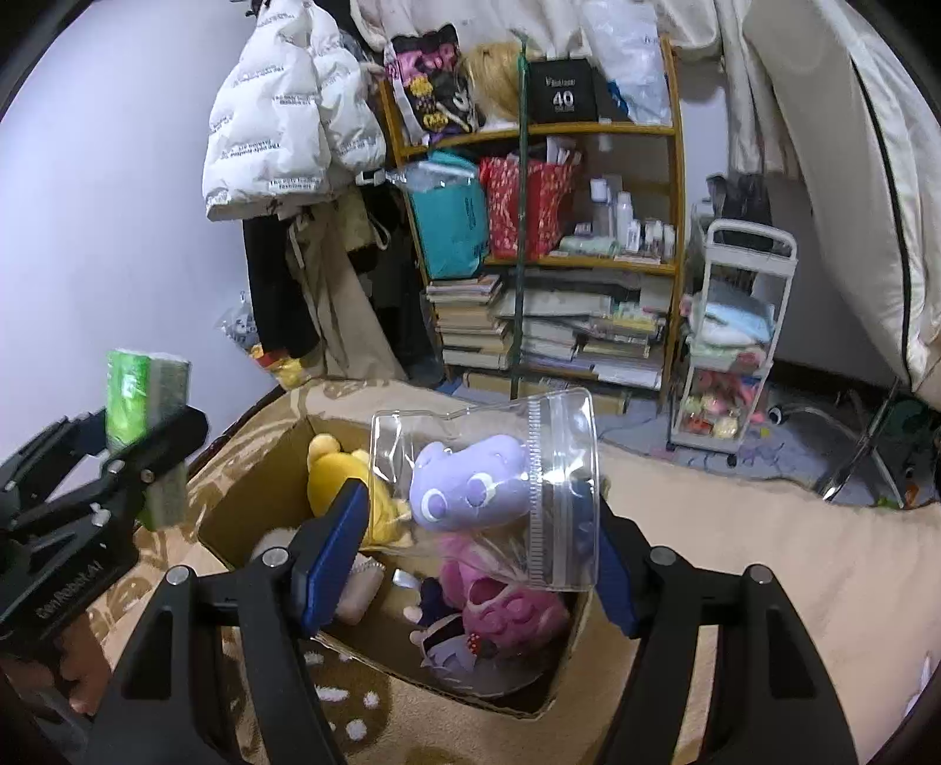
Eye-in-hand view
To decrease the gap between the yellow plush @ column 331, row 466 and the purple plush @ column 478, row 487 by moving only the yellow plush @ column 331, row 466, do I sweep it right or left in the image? right
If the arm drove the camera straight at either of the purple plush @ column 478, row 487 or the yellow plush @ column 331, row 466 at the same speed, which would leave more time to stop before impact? the yellow plush
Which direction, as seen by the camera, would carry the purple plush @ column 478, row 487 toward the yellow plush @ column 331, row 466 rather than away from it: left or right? left
